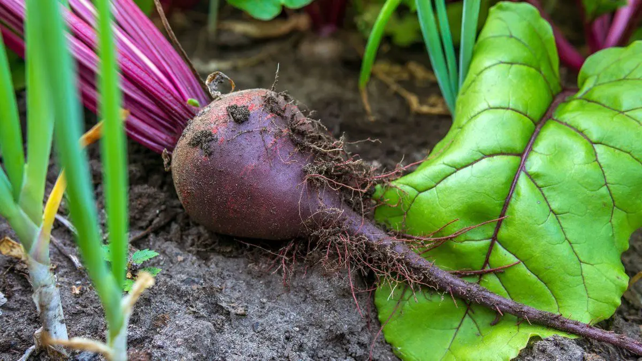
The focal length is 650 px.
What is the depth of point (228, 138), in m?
0.288
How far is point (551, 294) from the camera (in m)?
0.281
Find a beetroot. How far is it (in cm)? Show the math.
Location: (247, 168)
Opposite edges: (203, 109), (298, 234)
Span in pixels = sqrt((298 - 203)**2 + (234 - 109)**2) = 157 px
Physical span ~ 7.0 cm
Depth = focal length * physical span / span in pixels = 650 * 7.0 / 157 = 29.0 cm
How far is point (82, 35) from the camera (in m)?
0.296
